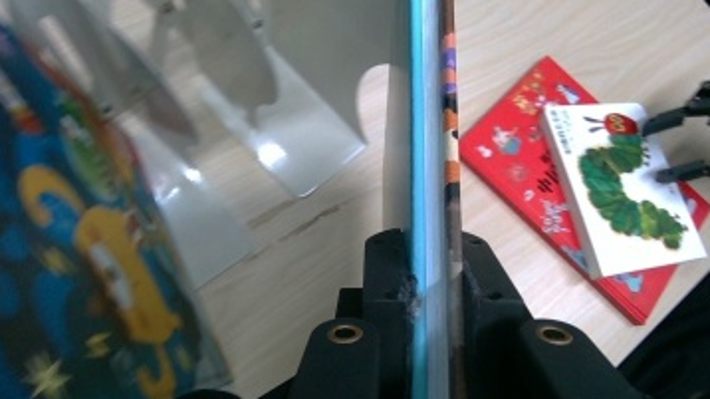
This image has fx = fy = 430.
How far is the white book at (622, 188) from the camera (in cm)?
44.8
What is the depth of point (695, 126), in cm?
50.5
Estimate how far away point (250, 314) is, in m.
0.335
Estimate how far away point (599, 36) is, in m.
0.519
